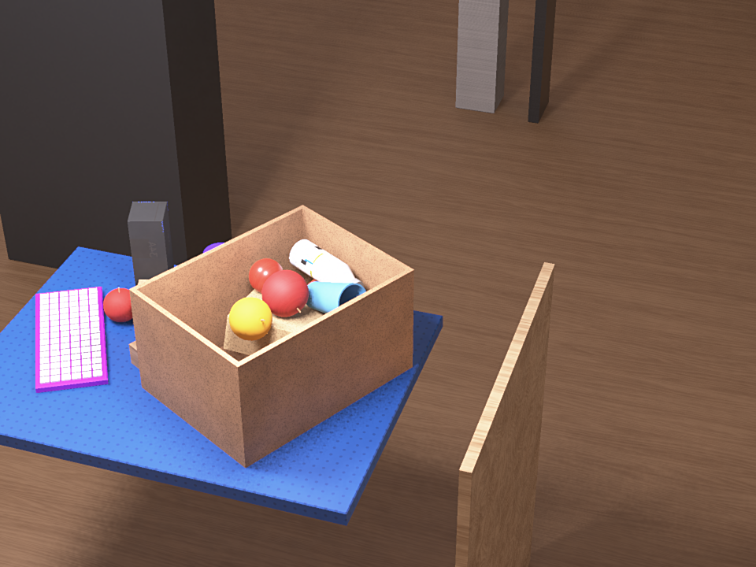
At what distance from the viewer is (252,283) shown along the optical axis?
2574 millimetres

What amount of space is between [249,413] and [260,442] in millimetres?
78

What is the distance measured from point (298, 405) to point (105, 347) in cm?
45.4

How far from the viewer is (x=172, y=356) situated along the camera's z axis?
2433mm

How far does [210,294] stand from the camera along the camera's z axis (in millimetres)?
2589

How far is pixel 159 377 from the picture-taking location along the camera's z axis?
250.7 centimetres

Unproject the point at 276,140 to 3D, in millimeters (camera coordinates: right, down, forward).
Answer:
(-333, -466, 4599)

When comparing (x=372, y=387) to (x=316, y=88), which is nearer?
(x=372, y=387)

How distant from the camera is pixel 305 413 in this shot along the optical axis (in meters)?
2.45

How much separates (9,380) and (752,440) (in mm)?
1779

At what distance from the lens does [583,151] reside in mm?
4534

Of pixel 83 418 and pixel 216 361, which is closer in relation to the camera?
pixel 216 361

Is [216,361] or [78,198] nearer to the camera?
[216,361]

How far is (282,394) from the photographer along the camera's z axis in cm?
238.7

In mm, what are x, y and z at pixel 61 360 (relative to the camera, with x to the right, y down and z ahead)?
(-587, 143, 2618)

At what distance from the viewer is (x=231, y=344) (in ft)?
8.21

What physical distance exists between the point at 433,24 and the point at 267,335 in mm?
3066
